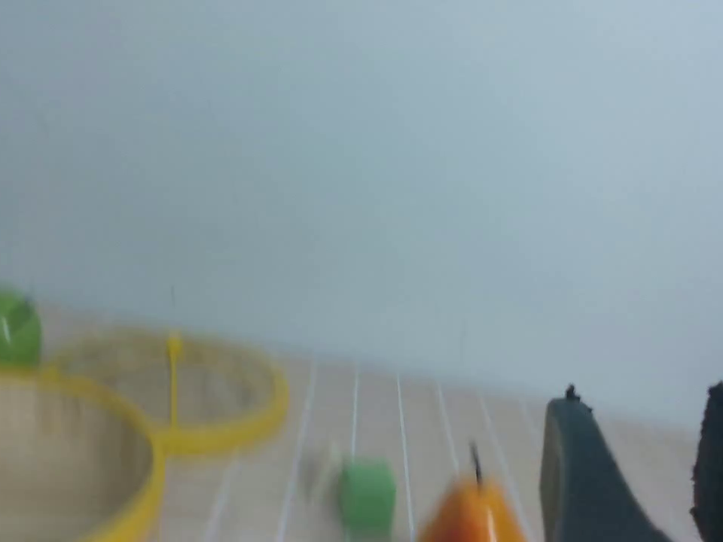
Estimate the distance from the camera to pixel x=459, y=25. -> The estimated depth of pixel x=459, y=25 from the camera is 25.3 inches.
Estimate depth: pixel x=288, y=37. -> The camera is separated from pixel x=288, y=37 by 25.5 inches.
Give me the depth of pixel x=331, y=255. -> In this image, the depth of pixel x=331, y=255 is roughly 28.1 inches.
In this image, is pixel x=532, y=361 over 50 inches away from the camera? Yes or no? -> No.
Depth to pixel x=596, y=130, please. -> From the lens, pixel x=596, y=130 is about 26.3 inches away.
How far from the camera would you say pixel x=452, y=438 is? -> Along the camera's viewing axis, pixel x=452, y=438 is 24.6 inches out.
How long would a straight line from pixel x=459, y=25 to pixel x=596, y=130 be? -> Taking depth into account, pixel x=459, y=25 and pixel x=596, y=130 are 6.6 inches apart.
What's the range from the camera to pixel x=520, y=105? -> Seen from the camera, pixel x=520, y=105 lies at a depth of 26.1 inches.
